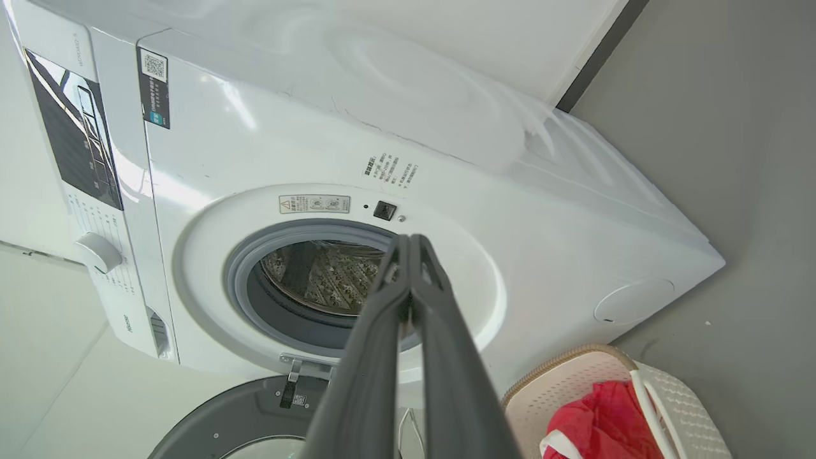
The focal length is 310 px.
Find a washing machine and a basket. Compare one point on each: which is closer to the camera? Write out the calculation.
Washing machine: at (273, 138), depth ≈ 29.0 cm
Basket: at (559, 381), depth ≈ 51.5 cm
Compare the depths: 29.0 < 51.5
Closer to the camera: washing machine
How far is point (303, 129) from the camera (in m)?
0.285
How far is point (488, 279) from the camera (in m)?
0.444
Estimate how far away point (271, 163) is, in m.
0.308
